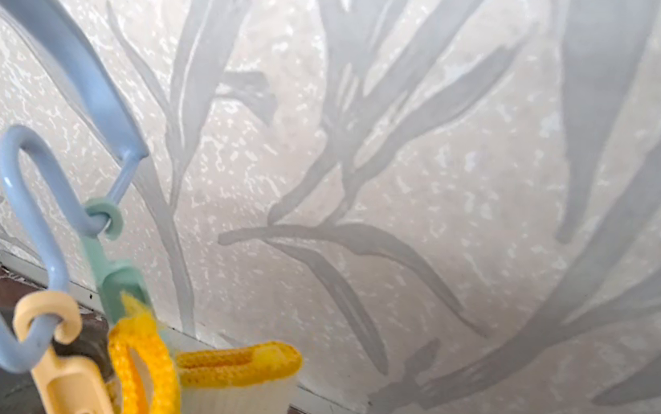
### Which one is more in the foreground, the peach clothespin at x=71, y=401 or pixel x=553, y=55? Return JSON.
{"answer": "peach clothespin at x=71, y=401"}

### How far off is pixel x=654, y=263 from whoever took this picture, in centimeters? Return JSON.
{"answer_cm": 35.6}

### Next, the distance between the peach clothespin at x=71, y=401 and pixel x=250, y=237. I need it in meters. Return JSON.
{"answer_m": 0.363}

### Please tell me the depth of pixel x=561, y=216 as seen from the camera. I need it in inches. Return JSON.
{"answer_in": 14.2}

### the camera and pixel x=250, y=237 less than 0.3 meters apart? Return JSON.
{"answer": false}

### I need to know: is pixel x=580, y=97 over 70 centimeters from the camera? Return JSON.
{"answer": false}

